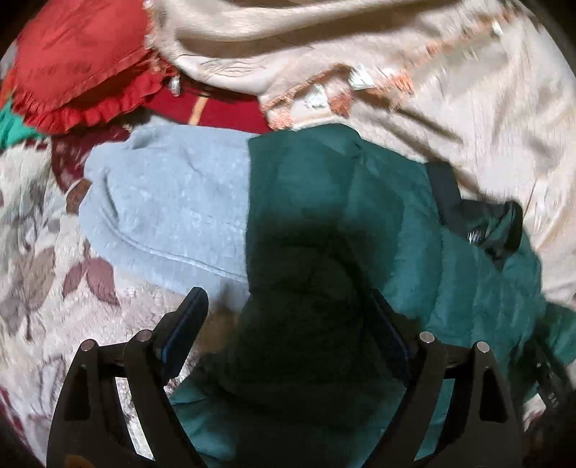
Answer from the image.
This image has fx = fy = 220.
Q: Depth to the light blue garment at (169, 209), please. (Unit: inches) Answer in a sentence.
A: In this image, the depth of the light blue garment at (169, 209) is roughly 6.6 in.
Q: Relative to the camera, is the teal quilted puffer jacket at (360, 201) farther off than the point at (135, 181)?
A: No
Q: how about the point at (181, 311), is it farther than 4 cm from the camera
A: Yes
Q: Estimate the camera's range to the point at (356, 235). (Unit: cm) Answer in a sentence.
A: Seen from the camera, the point at (356, 235) lies at a depth of 12.2 cm.
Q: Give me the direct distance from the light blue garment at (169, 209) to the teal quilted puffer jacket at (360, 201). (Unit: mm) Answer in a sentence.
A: The segment joining the light blue garment at (169, 209) and the teal quilted puffer jacket at (360, 201) has a length of 150 mm.
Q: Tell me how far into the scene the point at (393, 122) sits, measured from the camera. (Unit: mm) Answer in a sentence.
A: The distance between the lens and the point at (393, 122) is 184 mm.
